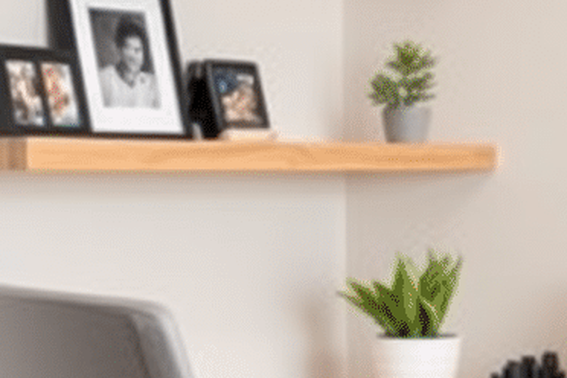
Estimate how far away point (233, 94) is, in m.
2.805
